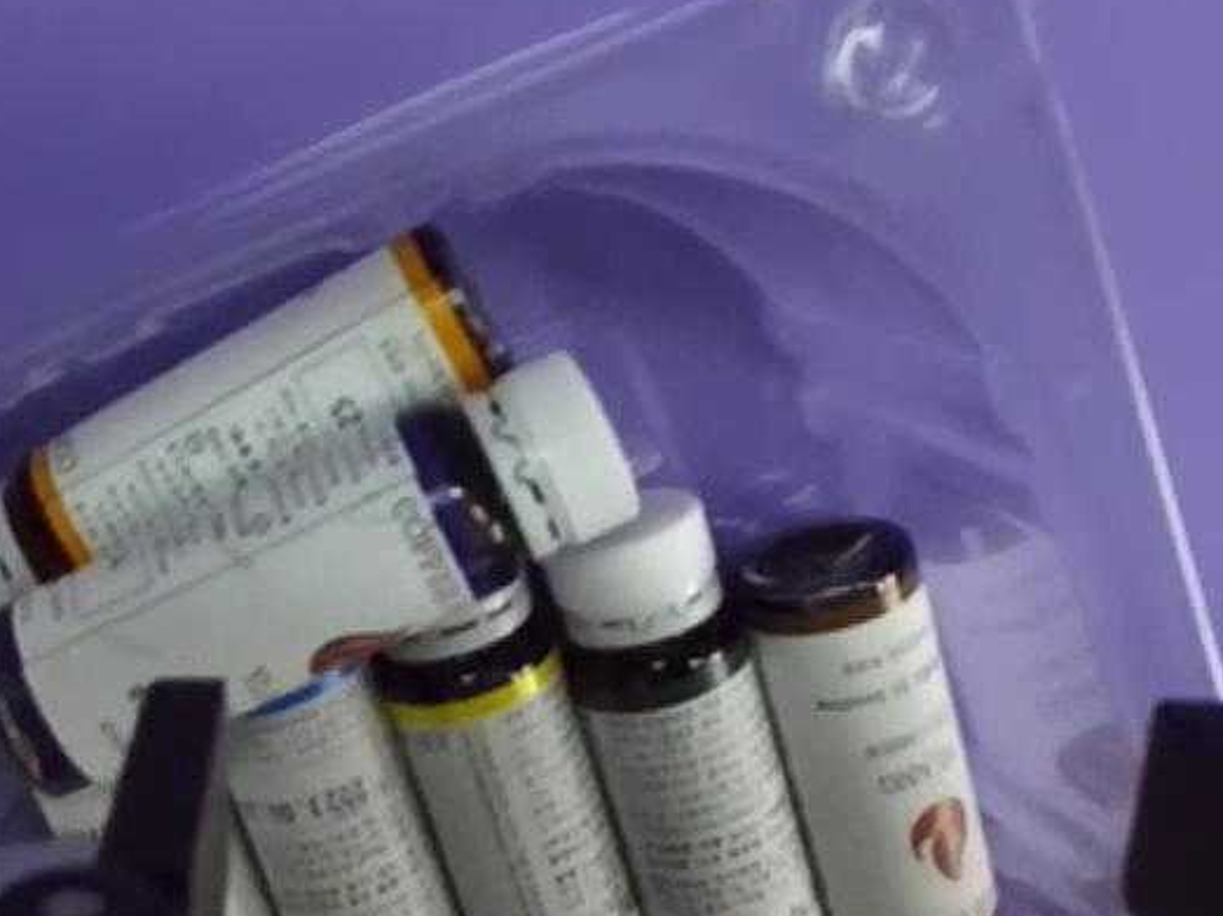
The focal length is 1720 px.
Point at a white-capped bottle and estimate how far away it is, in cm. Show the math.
Position in the image: (408, 511)
Edges: (1, 724), (605, 414)
Apparent span = √((605 - 1)² + (724 - 414)²) = 679 px
True span ≈ 8.1 cm
Distance from the camera = focal length · true span / apparent span = 1720 · 8.1 / 679 = 20.5 cm
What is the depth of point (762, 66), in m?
0.215
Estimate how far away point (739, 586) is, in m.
0.231
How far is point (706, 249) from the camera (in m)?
0.224
